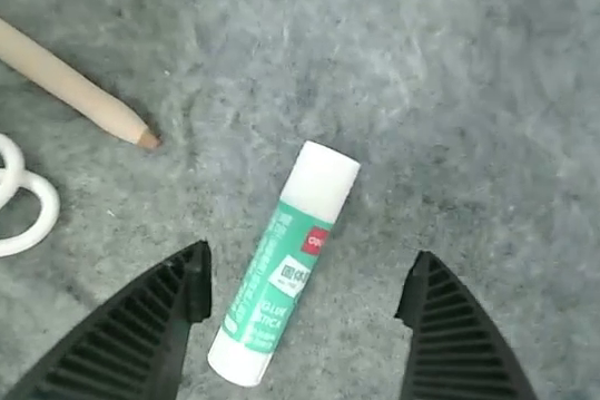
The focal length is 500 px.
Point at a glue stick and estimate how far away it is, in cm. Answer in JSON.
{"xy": [322, 178], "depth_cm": 16.5}
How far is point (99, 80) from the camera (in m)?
0.181
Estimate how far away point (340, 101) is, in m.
0.182
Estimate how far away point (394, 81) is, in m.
0.183
